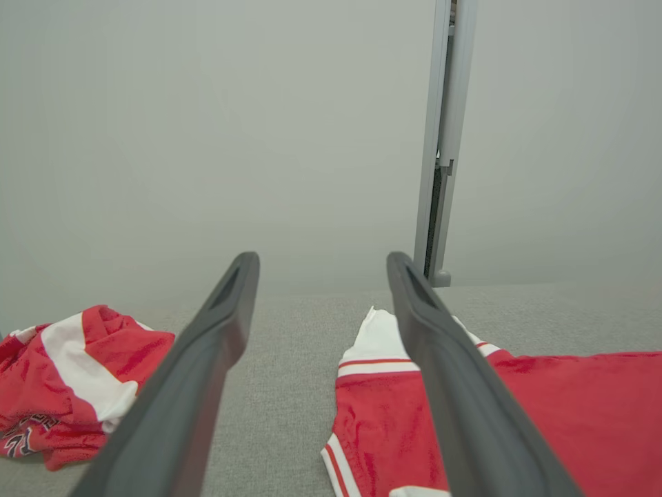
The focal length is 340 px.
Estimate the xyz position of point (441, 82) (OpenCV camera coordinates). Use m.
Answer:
(0.226, -0.338, 0.696)

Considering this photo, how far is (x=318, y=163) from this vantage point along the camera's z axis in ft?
2.413

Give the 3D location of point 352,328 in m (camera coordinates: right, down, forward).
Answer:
(0.026, 0.096, 0.401)

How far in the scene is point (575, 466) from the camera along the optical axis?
0.721 ft

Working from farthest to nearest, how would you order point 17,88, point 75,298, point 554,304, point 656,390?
point 75,298, point 17,88, point 554,304, point 656,390

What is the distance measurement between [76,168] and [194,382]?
846 millimetres

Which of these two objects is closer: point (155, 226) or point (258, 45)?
point (258, 45)

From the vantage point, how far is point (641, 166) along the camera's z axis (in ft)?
2.562

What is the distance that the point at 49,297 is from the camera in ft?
2.652

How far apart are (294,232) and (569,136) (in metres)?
0.656

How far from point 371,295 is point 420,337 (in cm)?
41.3

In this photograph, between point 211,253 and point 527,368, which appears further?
point 211,253

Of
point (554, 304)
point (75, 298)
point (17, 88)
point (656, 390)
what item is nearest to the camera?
point (656, 390)

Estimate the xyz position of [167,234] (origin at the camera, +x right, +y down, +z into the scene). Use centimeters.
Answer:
(-37.0, -3.2, 77.2)

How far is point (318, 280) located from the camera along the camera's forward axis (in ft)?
2.718

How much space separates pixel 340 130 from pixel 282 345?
0.501m

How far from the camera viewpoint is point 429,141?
0.734 metres

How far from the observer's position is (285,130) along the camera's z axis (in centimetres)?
71.1

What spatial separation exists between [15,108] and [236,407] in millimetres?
794

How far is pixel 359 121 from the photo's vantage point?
0.712m

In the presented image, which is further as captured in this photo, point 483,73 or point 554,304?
point 483,73

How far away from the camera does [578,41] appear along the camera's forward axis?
68.5 centimetres

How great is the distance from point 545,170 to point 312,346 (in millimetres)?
719
